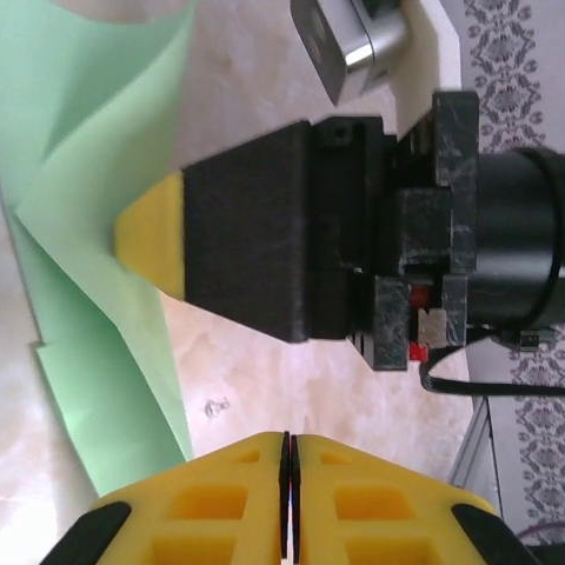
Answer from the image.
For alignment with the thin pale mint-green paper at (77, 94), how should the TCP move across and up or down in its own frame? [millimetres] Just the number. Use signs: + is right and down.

-69, -63

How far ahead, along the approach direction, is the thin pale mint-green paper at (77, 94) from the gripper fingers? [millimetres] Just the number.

89

